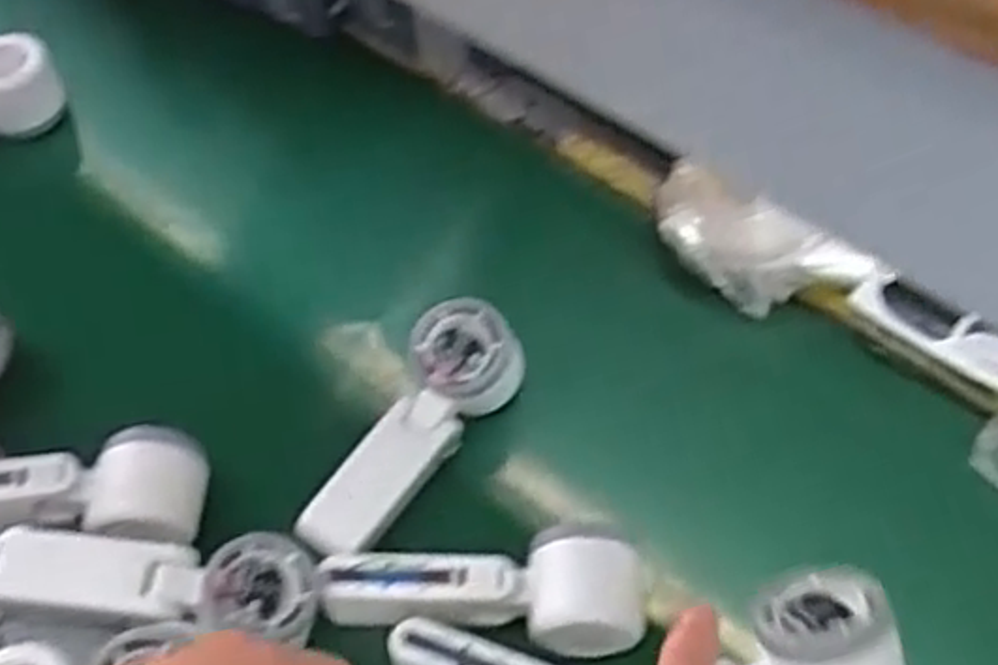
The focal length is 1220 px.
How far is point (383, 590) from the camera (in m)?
0.608
